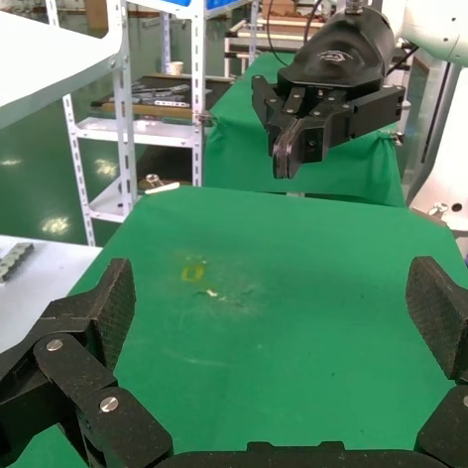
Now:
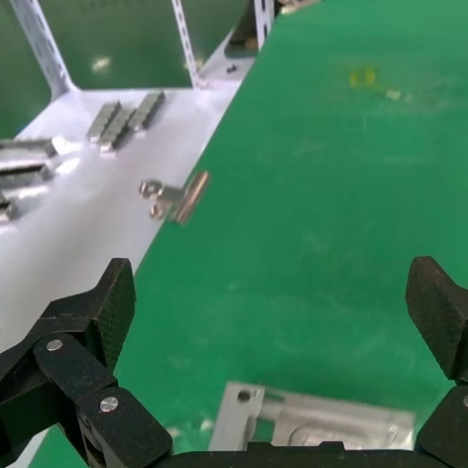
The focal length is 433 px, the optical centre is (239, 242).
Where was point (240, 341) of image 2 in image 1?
out of view
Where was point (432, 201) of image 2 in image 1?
[213, 407]
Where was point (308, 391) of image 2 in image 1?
out of view
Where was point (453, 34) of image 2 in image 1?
[272, 240]
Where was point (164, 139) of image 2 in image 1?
[21, 294]
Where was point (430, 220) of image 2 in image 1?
[207, 426]
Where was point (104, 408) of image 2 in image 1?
on the gripper
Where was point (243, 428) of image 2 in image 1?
out of view
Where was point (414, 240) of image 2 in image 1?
[189, 446]
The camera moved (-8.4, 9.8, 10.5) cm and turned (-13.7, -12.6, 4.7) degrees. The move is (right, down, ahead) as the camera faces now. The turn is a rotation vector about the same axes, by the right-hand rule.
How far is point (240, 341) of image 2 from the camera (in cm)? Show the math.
In image 1: out of view, so can't triangulate
Estimated depth ~ 31.5 cm
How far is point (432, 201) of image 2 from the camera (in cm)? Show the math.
In image 1: (213, 407)
Lens distortion: small
With the camera's turn undone = (213, 407) rotated by (13.7, 12.6, -4.7) degrees = (317, 295)
Shift in x = 317 - 432 = -115 px
Pixels from centre = 317 - 239 = 78 px
Depth = (focal length * move right - pixels from centre * move ahead) / shift = (433 * (-8.4) - 78 * 10.5) / (-115) = (-3637.2 - 819) / (-115) = -4456.2 / (-115) = 38.7 cm
